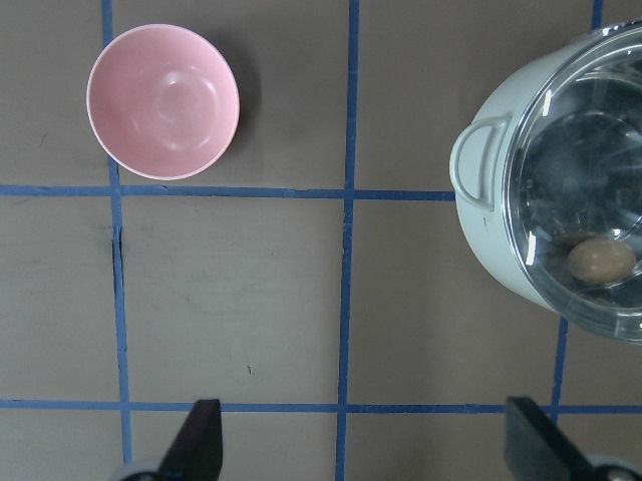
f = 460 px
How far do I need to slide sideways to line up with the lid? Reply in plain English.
Centering the tool tip on the lid calls for a sideways translation of 22.9 cm to the right.
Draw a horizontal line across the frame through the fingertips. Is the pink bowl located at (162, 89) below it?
No.
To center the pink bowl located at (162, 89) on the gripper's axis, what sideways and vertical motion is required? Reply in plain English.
In the end effector's frame, pointing the fingers straight at the pink bowl located at (162, 89) calls for a shift of 17.1 cm to the left and 17.5 cm up.
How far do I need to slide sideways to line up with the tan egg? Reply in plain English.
Centering the tool tip on the tan egg calls for a sideways translation of 23.8 cm to the right.
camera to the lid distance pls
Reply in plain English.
The lid is at a depth of 44.7 cm.
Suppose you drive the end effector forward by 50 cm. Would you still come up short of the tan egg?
No.
